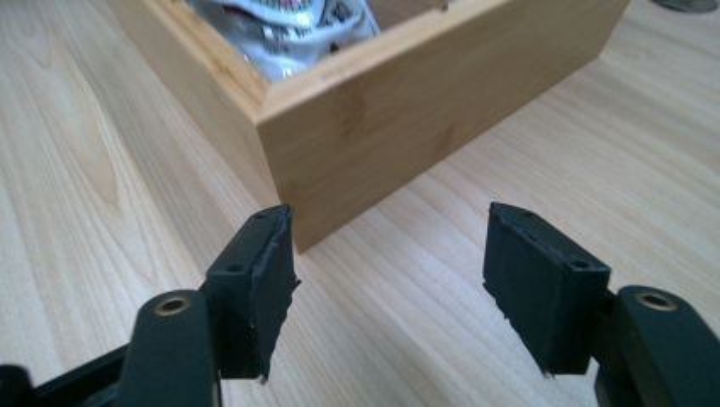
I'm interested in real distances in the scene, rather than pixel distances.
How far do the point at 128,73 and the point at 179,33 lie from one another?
143 millimetres

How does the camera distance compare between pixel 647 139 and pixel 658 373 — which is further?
pixel 647 139

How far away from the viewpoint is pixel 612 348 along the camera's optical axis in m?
0.07

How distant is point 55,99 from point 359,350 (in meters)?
0.23

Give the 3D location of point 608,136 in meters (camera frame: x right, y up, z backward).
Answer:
(0.132, 0.036, -0.193)

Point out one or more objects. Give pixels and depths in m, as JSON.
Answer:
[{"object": "packet", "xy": [281, 31], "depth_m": 0.140}]

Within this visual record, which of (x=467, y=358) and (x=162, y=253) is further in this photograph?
(x=162, y=253)

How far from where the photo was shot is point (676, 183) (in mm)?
174

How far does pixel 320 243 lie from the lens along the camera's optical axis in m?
0.16

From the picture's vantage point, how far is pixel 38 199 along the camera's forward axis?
0.18 meters

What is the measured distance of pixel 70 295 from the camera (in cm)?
14.8

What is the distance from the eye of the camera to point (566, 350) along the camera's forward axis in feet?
0.24

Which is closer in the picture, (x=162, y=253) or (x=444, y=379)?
(x=444, y=379)

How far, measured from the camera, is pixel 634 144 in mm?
189

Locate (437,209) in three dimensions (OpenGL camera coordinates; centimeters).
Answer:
(3.6, -0.2, -16.9)

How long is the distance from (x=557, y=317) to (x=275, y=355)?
98 mm

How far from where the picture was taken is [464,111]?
16.7 centimetres

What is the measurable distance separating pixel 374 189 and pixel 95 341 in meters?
0.12
